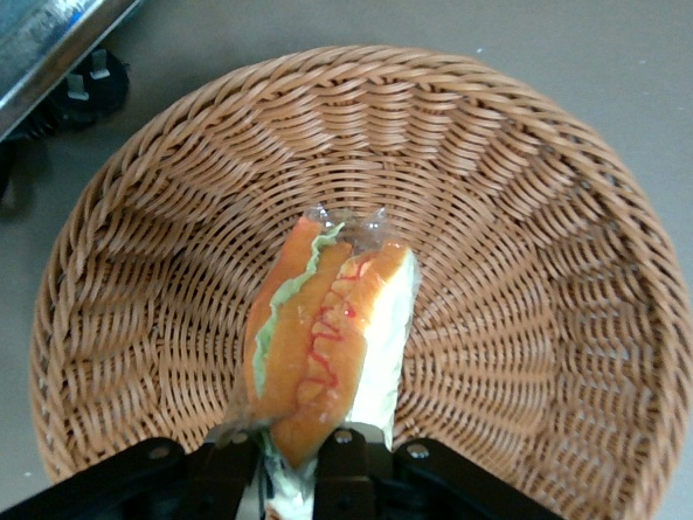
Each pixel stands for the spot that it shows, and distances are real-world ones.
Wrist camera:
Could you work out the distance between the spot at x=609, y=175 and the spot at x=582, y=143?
18 mm
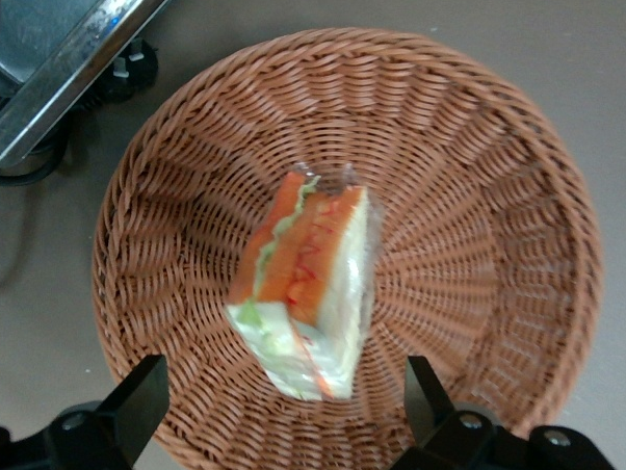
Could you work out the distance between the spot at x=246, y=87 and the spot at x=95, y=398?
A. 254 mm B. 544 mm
A
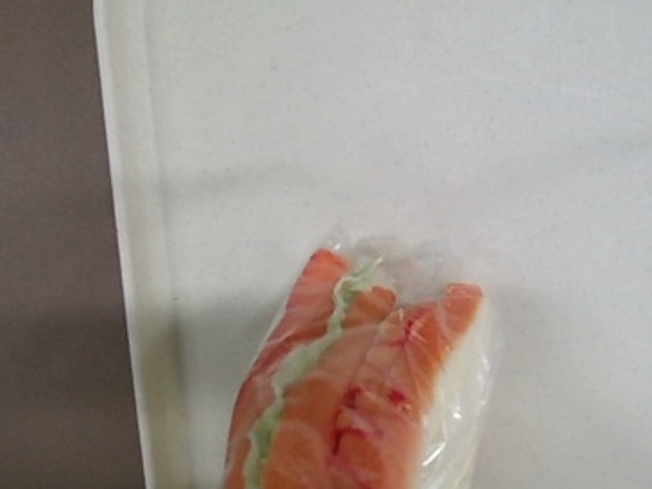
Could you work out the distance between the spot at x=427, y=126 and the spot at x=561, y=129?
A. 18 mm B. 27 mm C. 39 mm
C
